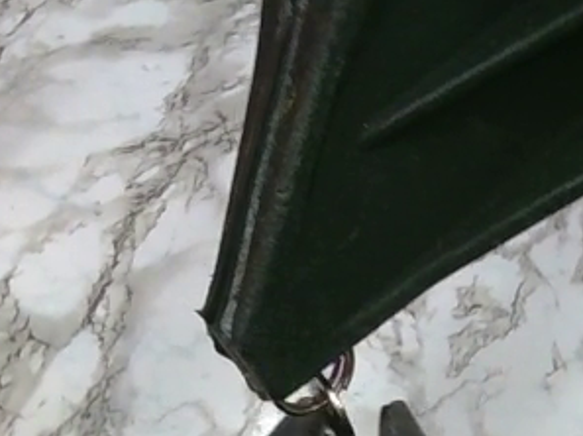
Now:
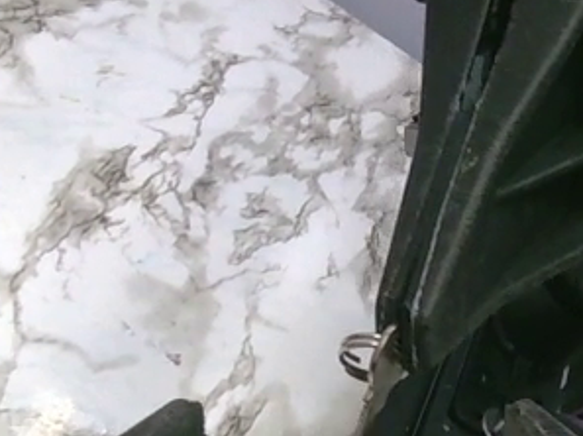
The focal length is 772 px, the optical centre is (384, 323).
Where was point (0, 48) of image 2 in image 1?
[197, 179]
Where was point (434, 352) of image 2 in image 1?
moved
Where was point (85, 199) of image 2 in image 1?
hidden
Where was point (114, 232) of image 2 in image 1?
hidden
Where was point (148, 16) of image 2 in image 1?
hidden
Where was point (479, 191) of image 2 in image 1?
moved
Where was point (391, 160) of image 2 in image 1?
out of view
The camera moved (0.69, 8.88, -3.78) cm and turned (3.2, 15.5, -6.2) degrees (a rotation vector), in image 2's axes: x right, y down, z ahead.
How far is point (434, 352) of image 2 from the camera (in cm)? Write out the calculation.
Same point in image 1: it moved, so can't triangulate
Depth by eye ≈ 14.7 cm
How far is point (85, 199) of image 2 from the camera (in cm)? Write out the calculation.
Same point in image 1: hidden, so can't triangulate
Depth by eye ≈ 44.1 cm
